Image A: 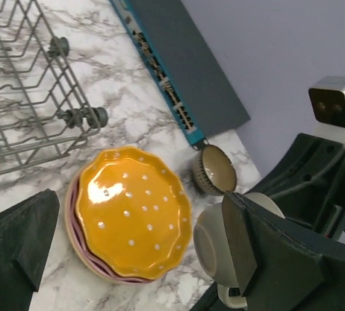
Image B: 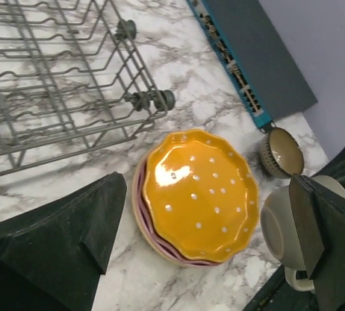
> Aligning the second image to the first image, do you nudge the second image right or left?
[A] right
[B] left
[B]
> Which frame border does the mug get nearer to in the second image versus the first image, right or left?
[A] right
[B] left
[A]
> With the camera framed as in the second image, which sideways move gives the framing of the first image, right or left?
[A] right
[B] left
[A]
